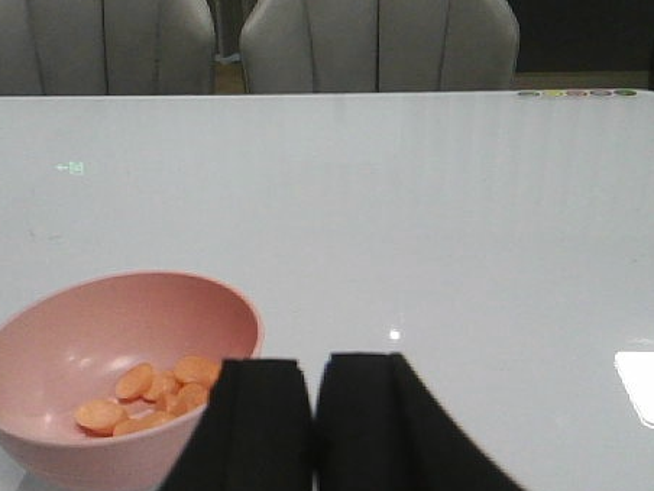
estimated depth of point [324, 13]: 125.1 centimeters
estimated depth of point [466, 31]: 119.4 centimeters
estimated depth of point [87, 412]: 36.4 centimeters
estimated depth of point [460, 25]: 119.9 centimeters
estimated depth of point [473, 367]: 41.0 centimeters
